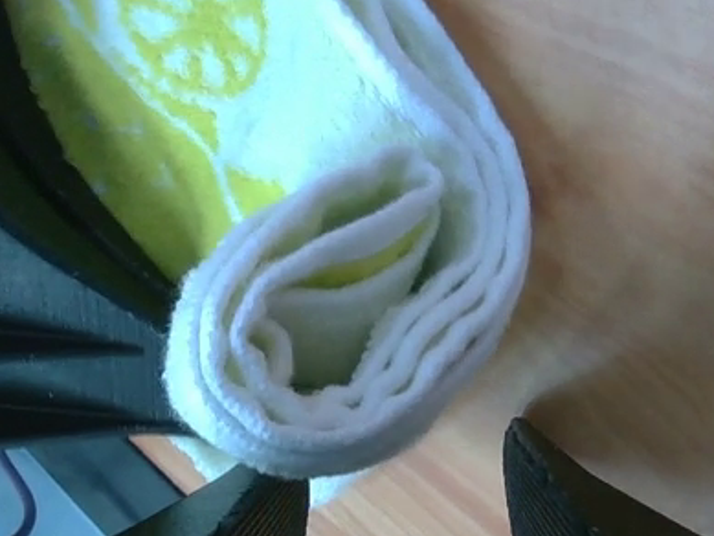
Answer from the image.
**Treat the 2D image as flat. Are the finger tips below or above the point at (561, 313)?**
below

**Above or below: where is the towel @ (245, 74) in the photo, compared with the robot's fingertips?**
above

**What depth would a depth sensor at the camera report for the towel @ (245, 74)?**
13.1 centimetres

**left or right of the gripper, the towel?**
left

